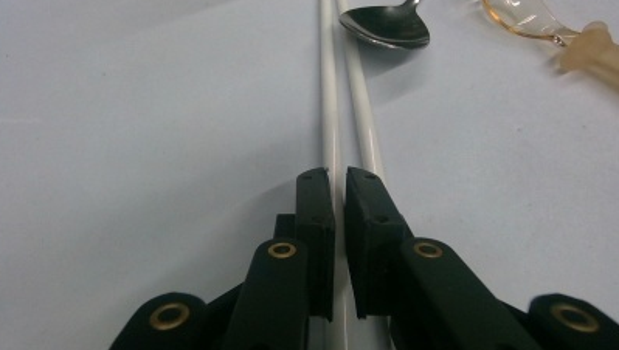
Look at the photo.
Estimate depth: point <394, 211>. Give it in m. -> 0.080 meters
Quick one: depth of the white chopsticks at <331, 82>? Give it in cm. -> 13.8 centimeters
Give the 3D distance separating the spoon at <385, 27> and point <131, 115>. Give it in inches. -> 4.1 inches
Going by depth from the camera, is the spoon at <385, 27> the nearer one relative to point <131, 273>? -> no
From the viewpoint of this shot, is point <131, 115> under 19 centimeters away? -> yes
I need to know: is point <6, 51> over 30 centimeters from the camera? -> no
